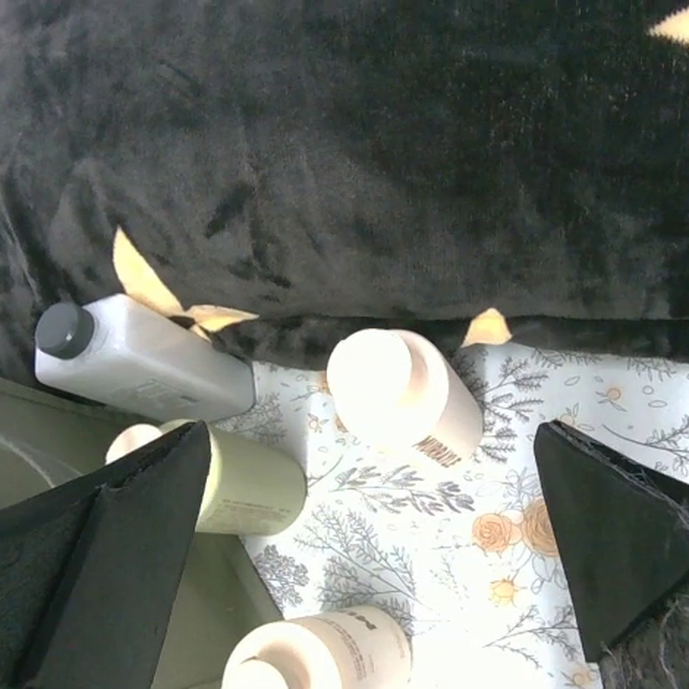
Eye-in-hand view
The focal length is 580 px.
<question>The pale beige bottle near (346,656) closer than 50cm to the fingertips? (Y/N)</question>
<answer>Y</answer>
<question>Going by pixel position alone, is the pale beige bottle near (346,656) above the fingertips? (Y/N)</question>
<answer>N</answer>
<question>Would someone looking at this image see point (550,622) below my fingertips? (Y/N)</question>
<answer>Y</answer>
